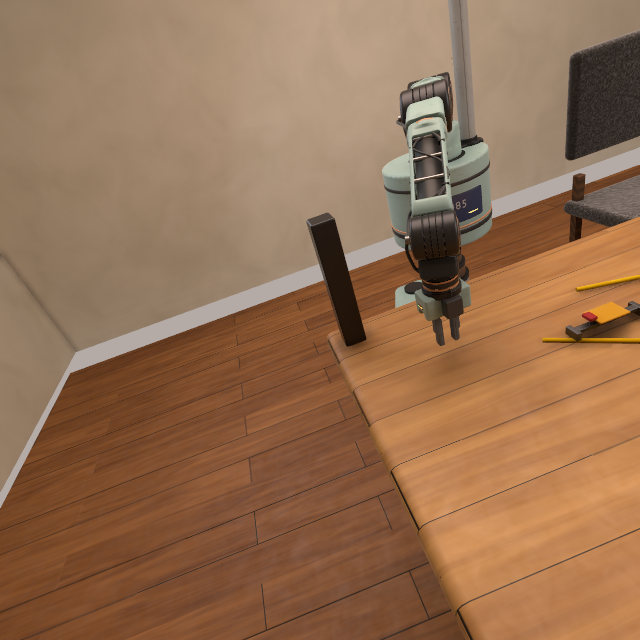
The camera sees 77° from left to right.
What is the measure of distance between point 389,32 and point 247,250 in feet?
5.509

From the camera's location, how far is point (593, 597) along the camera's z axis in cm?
42.8

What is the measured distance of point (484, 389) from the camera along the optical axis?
27.63 inches

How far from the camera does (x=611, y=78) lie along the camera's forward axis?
5.059ft

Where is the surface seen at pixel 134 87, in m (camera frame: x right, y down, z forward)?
(-1.089, -1.365, 2.356)

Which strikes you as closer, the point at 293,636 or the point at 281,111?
the point at 293,636

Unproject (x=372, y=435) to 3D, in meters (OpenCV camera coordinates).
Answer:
(0.092, 0.201, 0.700)

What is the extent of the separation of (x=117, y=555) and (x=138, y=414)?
0.809 m

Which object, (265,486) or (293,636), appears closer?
(293,636)

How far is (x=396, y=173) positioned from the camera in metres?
1.289

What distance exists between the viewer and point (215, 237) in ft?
9.430

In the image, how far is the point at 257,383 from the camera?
6.932 feet

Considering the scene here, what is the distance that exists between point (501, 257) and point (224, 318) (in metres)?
1.868

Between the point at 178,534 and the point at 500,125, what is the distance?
128.37 inches

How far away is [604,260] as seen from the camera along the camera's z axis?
916 millimetres

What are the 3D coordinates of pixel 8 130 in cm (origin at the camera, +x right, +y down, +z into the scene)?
(-179.7, -109.3, 231.5)

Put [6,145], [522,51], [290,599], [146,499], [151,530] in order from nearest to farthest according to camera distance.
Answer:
1. [290,599]
2. [151,530]
3. [146,499]
4. [6,145]
5. [522,51]

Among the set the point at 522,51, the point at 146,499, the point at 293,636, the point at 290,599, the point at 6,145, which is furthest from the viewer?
the point at 522,51

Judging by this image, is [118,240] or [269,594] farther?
[118,240]

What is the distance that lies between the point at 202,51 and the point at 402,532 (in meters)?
2.665

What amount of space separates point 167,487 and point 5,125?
7.360ft

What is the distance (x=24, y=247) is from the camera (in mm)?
2621

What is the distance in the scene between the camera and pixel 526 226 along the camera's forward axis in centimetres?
272.9
